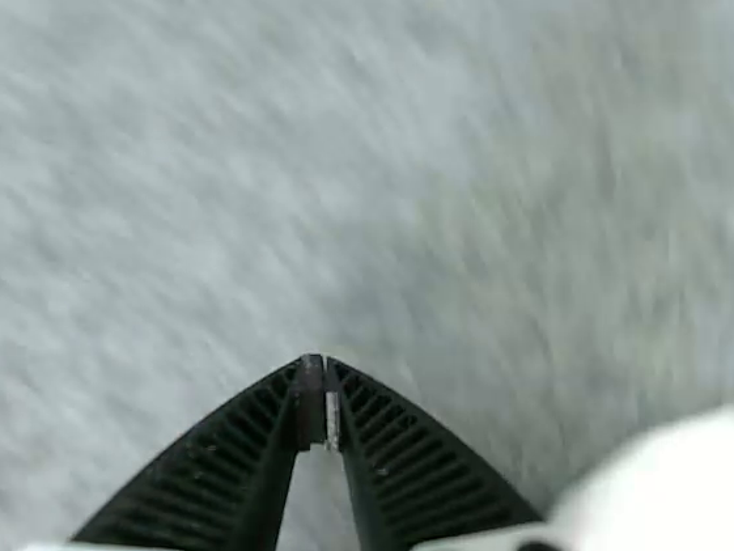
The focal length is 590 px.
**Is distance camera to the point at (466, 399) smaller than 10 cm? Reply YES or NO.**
NO

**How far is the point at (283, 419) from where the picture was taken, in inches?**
I'd say 4.2 in.

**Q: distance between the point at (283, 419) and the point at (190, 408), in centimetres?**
Roughly 4.9 cm.

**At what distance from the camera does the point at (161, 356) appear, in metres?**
The camera is 0.143 m from the point at (161, 356).

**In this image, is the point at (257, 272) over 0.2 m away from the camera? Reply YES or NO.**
NO

